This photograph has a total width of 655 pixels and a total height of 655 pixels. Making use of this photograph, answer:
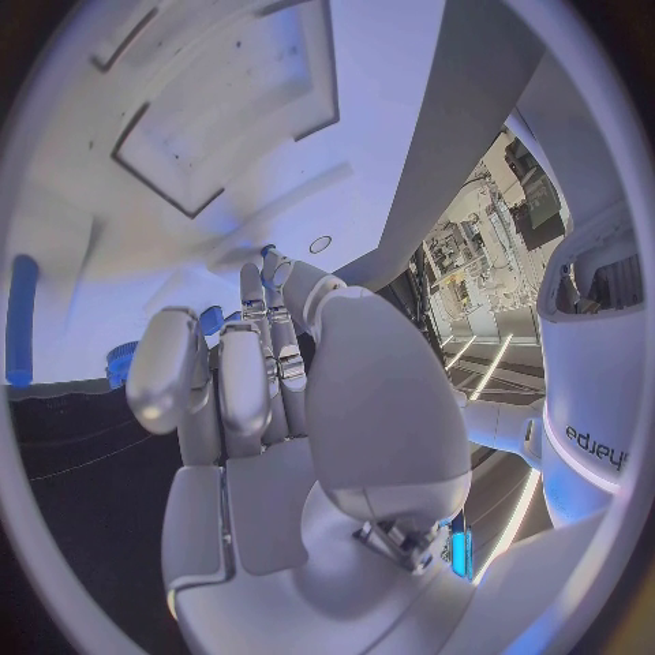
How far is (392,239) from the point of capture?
25.9 centimetres

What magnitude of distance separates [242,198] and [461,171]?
0.786ft

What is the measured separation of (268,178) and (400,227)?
0.21 meters

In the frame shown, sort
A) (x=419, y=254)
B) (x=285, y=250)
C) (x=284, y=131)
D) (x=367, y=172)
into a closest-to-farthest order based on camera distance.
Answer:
1. (x=284, y=131)
2. (x=367, y=172)
3. (x=285, y=250)
4. (x=419, y=254)

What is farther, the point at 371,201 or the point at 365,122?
the point at 371,201

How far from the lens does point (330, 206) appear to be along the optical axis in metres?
0.13

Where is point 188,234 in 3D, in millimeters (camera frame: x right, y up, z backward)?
(-74, 42, -84)

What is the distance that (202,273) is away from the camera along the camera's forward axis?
0.12 m

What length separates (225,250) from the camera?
0.11 metres

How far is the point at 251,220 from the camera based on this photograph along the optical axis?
10.1 centimetres

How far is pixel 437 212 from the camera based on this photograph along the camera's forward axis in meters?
0.24

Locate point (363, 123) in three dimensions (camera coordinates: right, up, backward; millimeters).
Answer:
(22, 85, -73)

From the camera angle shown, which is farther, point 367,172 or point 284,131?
point 367,172

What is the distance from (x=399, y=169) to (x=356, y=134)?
0.197 ft

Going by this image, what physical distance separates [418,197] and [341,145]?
13.8cm

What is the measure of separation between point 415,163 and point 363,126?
0.240 ft

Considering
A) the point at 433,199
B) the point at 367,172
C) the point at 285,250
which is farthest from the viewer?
the point at 433,199

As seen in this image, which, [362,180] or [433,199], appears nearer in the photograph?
[362,180]

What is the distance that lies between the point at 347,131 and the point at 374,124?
0.02m

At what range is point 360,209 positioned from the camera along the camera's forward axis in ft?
0.48

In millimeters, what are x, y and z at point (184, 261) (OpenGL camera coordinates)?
(-87, 34, -98)

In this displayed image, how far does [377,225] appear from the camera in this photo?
7.59 inches

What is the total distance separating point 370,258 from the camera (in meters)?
0.29
